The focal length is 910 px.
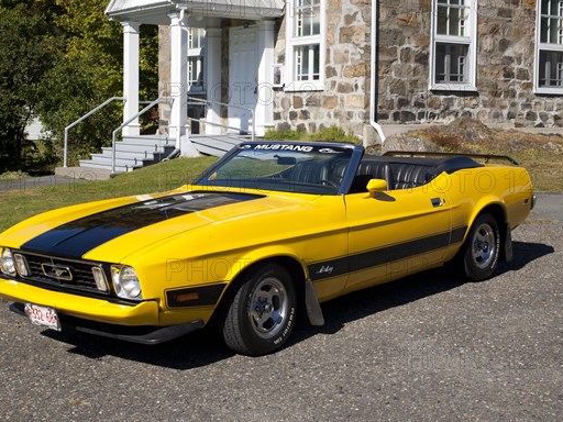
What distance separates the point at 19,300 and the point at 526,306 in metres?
3.96

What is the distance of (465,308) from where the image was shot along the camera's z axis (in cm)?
730

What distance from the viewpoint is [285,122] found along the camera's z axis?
19.3 metres

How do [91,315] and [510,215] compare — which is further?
[510,215]

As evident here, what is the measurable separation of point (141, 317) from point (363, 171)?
3.28 meters

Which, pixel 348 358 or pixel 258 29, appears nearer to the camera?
pixel 348 358

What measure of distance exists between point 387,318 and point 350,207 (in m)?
0.95

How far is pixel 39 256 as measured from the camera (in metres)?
5.90

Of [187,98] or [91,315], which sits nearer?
[91,315]

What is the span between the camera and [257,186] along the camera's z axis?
7104 mm

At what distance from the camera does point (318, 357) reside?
5946 millimetres

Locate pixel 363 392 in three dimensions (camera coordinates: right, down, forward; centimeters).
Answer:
(47, 105, 524)

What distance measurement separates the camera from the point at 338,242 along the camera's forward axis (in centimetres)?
650

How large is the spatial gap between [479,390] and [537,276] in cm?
353

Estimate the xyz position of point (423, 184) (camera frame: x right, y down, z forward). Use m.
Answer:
(1.23, -0.23, 7.87)

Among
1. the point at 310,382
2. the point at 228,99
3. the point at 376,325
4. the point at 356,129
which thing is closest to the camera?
the point at 310,382

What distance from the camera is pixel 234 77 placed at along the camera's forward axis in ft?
68.5

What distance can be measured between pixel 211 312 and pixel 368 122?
493 inches

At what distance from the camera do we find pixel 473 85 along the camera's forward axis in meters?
19.4

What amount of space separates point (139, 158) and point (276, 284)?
1355 cm

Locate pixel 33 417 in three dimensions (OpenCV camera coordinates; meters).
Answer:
(-1.34, 1.12, 4.91)

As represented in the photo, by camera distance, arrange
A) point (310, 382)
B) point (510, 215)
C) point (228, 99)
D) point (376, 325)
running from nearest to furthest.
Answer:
point (310, 382) < point (376, 325) < point (510, 215) < point (228, 99)

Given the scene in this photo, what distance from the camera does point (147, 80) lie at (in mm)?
30078
